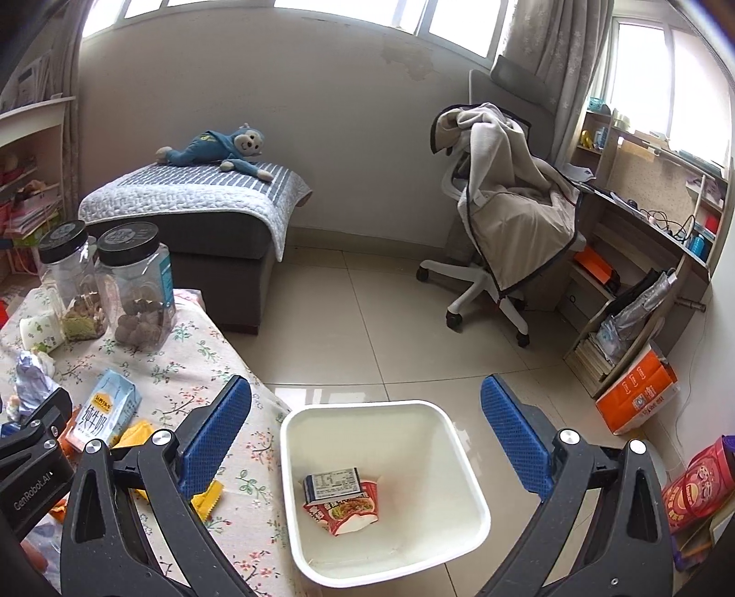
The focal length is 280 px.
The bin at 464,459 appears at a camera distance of 12.0in.
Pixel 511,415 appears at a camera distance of 3.3in.
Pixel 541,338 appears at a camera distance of 44.2in.
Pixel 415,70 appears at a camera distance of 34.7in.
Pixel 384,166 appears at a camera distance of 44.6in.
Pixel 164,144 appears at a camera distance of 32.1in.
